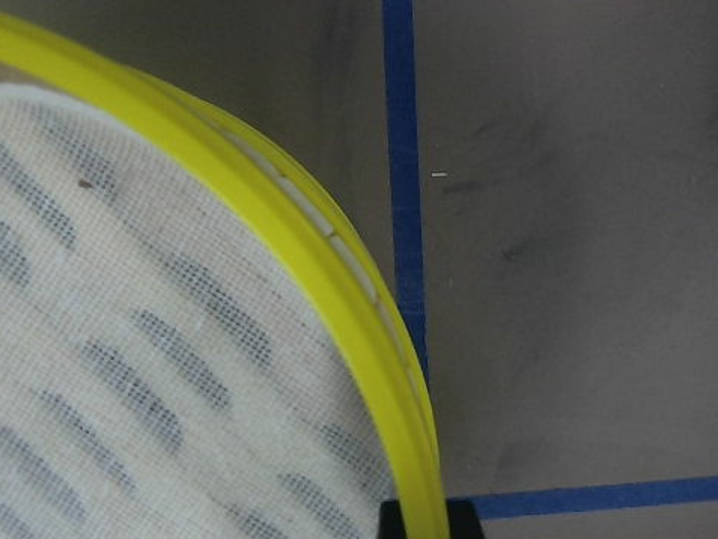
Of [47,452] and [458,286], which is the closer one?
[47,452]

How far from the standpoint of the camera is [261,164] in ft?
0.431

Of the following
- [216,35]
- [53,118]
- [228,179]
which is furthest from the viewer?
[216,35]

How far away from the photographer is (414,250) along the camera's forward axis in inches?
9.61

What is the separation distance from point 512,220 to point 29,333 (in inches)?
6.17

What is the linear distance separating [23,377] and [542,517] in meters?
0.190

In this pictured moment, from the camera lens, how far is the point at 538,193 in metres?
0.242

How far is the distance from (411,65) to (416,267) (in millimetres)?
69

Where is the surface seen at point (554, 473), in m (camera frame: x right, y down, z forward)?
(0.073, 0.077, 0.258)

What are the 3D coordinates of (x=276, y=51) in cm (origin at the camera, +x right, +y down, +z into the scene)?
(-2.7, -7.2, 23.3)

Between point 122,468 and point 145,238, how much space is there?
0.056 meters

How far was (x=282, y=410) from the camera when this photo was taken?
6.30 inches

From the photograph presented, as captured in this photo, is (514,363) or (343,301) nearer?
(343,301)

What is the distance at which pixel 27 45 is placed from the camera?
0.119 m

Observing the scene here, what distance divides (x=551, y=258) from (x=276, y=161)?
12.3 centimetres

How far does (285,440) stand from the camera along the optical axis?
16.2 cm

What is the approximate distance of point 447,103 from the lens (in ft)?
0.778

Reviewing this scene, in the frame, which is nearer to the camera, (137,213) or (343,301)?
(343,301)

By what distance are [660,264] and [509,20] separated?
10.1cm

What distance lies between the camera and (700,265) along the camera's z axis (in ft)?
0.812

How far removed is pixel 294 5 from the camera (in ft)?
0.759

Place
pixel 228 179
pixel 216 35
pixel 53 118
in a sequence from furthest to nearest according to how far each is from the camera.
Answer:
pixel 216 35 → pixel 53 118 → pixel 228 179

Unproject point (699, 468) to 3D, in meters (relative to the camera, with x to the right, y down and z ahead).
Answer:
(0.129, 0.076, 0.259)
